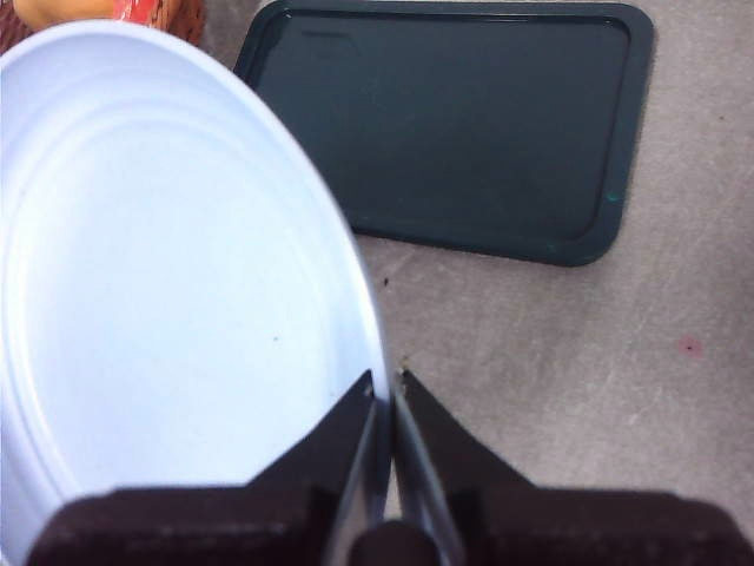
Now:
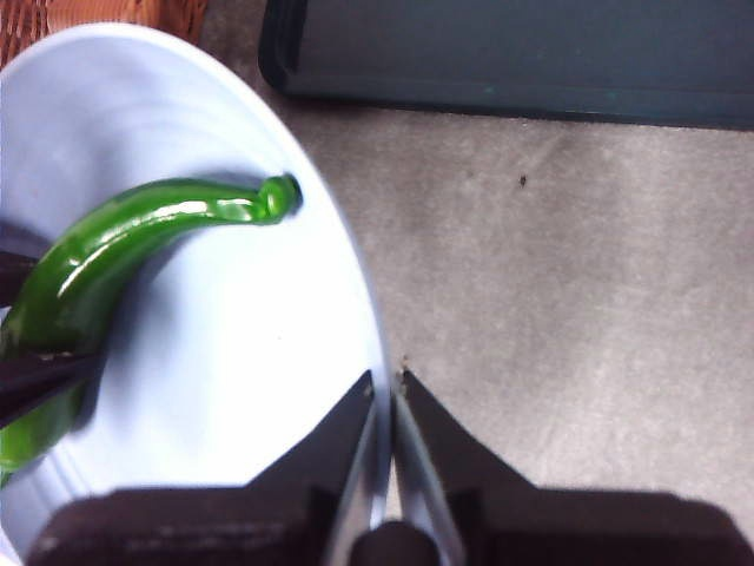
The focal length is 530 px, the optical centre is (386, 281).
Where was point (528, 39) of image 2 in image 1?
[394, 188]
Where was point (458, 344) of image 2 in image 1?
hidden
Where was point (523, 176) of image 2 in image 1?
[386, 278]
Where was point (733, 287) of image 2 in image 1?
[515, 361]
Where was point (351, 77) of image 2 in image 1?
hidden
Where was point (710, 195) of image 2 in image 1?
[502, 299]
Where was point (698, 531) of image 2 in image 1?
on the gripper
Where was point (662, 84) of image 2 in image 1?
[474, 226]
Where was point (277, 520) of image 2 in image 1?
on the gripper
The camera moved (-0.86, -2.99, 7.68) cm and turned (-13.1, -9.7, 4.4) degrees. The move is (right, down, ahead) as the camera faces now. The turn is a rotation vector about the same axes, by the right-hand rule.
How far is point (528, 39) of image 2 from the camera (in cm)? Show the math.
In image 1: (394, 188)
Lens distortion: small
Without the rotation = (394, 188) rotated by (13.1, 9.7, -4.4) degrees = (476, 48)
Parallax in x = 476 - 528 = -52 px
Pixels from centre = 476 - 386 = 90 px
Depth = (focal length × move right - pixels from centre × move ahead) / parallax = (530 × (-0.86) - 90 × 7.68) / (-52) = (-455.8 - 691.2) / (-52) = -1147 / (-52) = 22.1 cm
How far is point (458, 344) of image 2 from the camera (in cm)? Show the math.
In image 1: hidden, so can't triangulate
Depth by eye ≈ 23.5 cm
